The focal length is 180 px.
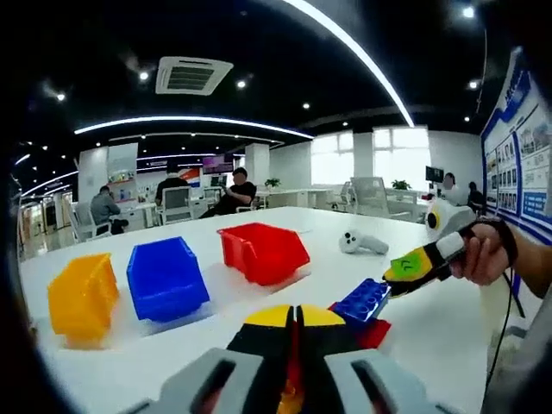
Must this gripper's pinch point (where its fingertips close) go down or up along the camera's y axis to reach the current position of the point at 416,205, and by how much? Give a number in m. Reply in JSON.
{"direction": "up", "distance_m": 0.242}

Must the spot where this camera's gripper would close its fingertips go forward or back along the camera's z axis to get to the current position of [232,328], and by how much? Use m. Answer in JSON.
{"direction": "forward", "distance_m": 0.077}

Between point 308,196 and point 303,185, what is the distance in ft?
4.557

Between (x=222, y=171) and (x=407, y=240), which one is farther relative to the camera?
(x=222, y=171)

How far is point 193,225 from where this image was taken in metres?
0.807

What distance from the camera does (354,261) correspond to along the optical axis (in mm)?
399

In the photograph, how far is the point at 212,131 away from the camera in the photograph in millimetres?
4118

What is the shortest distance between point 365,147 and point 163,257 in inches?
209.29

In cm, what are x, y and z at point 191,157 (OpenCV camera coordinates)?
(-323.1, -216.2, 514.7)

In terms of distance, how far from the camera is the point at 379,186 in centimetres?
146.1

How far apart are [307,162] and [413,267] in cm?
588.4

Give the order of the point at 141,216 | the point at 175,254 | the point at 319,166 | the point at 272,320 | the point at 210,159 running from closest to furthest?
1. the point at 272,320
2. the point at 175,254
3. the point at 141,216
4. the point at 210,159
5. the point at 319,166

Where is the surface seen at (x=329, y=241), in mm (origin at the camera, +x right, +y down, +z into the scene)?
(127, 58, 555)

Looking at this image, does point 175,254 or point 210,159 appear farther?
point 210,159

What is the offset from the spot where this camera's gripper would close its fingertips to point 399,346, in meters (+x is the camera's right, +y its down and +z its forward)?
(0.133, 0.095, 0.023)

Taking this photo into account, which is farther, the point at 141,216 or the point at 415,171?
the point at 415,171

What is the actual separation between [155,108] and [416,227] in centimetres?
411.6

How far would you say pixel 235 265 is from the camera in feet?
1.210

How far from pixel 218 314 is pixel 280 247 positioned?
201mm

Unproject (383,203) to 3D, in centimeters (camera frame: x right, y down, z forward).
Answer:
(84.4, -16.6, 147.3)

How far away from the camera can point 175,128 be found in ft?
11.520

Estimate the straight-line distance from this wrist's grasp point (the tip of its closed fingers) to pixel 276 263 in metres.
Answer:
0.187

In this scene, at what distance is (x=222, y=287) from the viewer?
0.984 ft

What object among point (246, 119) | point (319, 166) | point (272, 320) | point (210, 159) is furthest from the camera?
point (319, 166)

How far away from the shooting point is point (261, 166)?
5.886 metres

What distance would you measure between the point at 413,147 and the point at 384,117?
1118mm

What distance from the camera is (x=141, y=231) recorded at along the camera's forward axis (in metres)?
0.697
